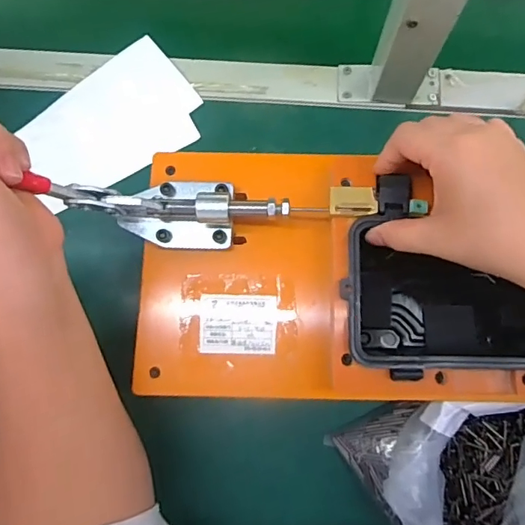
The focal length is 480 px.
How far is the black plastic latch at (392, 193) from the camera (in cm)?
32.7
